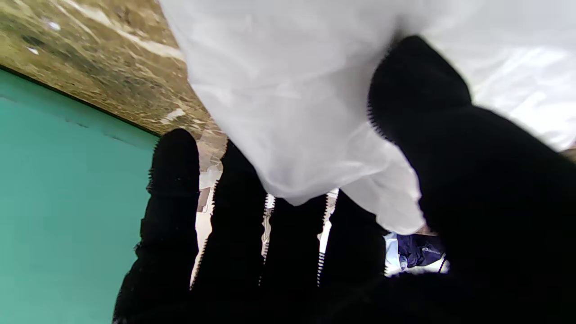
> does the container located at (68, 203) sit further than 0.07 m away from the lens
yes
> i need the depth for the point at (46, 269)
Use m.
Depth: 0.142 m.
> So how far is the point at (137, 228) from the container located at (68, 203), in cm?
Best guess: 5.0 cm.
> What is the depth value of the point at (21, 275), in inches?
Approximately 5.2 in.
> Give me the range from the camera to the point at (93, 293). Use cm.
Roughly 15.9 cm from the viewpoint.
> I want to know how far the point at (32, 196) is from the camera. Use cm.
Around 14.0 cm.
